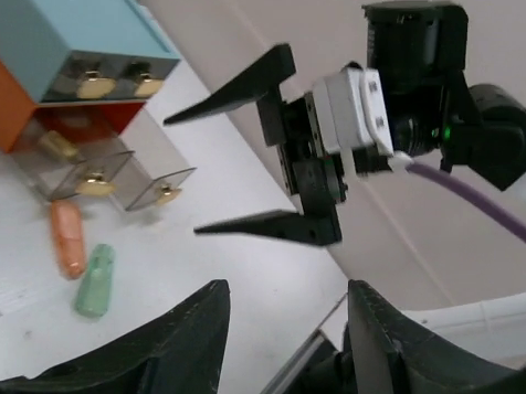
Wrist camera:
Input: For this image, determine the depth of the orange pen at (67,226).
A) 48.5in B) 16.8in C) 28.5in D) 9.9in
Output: B
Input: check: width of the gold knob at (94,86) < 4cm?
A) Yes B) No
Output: A
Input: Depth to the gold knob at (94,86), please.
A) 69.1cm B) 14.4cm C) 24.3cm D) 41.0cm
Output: D
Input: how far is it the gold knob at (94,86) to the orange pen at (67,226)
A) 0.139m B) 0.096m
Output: A
